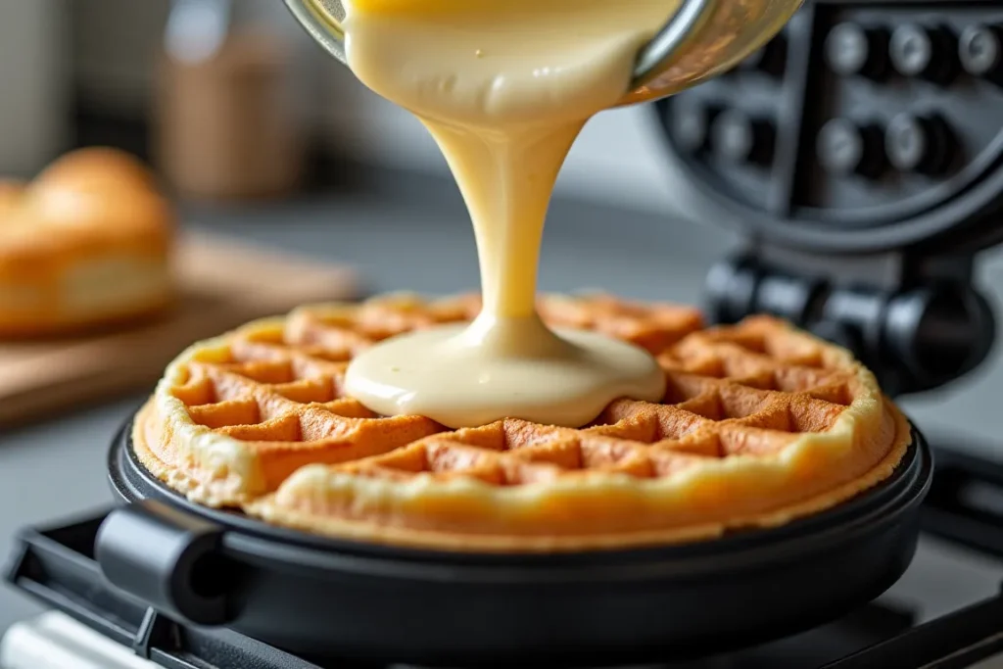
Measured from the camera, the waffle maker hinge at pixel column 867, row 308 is 23 inches away.
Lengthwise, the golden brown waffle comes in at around 7 inches.
